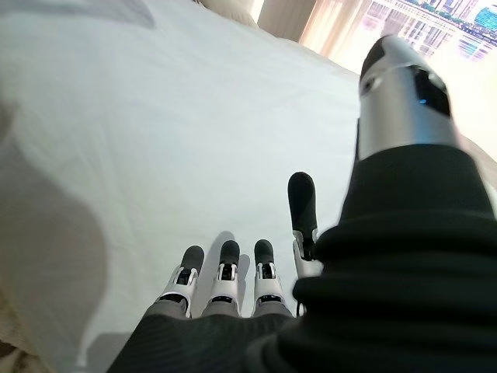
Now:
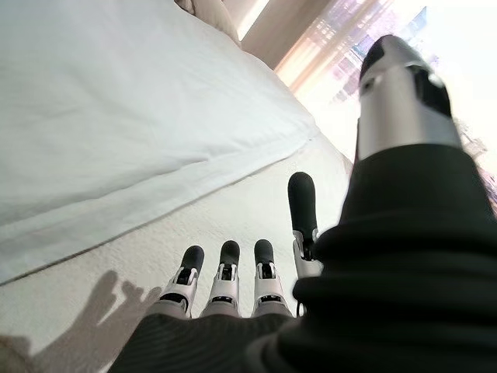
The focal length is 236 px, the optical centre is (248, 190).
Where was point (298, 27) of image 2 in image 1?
out of view
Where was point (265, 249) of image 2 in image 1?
on the gripper
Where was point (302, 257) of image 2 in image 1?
on the gripper
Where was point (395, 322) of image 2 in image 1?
on the gripper
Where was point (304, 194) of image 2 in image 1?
on the gripper
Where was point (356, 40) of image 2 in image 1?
out of view
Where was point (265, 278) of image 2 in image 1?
on the gripper
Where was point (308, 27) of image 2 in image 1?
out of view
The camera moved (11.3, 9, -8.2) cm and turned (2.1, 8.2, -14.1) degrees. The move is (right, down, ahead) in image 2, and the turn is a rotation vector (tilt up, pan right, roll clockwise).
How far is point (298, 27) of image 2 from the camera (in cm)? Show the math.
Match in image 1: out of view, so can't triangulate
Estimated depth ≈ 262.1 cm
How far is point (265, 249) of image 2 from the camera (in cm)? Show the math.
Match in image 1: it moves with the camera, so can't triangulate
Estimated depth ≈ 13.7 cm
